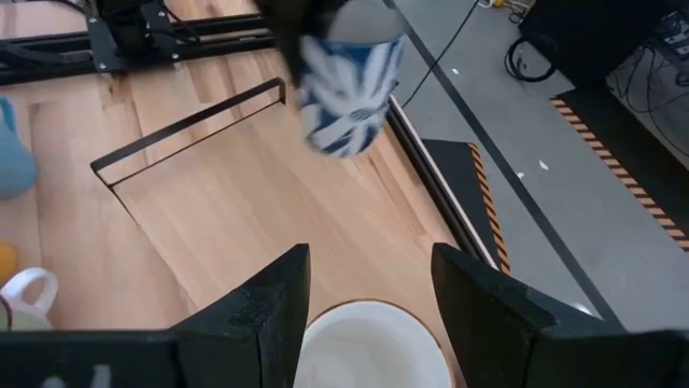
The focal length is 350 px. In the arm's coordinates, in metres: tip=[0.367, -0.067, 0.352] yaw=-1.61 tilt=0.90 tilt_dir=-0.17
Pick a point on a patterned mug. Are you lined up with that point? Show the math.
Patterned mug: at (345, 91)
Going straight down, the gripper lands at: (331, 319)
Offset right in the image ≈ 0.005 m
Offset up in the image ≈ 0.159 m
Image right, in the arm's axes = (cos(yaw), sin(yaw)) = (cos(-1.61), sin(-1.61)) = (-0.039, -0.999)
Image up, in the arm's axes = (-sin(yaw), cos(yaw)) = (0.999, -0.039)
Move = offset right × image right + offset up × image up = 0.005 × (-0.039, -0.999) + 0.159 × (0.999, -0.039) = (0.159, -0.011) m
New position = tip + move = (0.367, -0.067) + (0.159, -0.011) = (0.526, -0.078) m
Distance to move = √(0.159² + (-0.011)²) = 0.159 m
Lined up (within 0.02 m)? 0.159 ≥ 0.02, so no
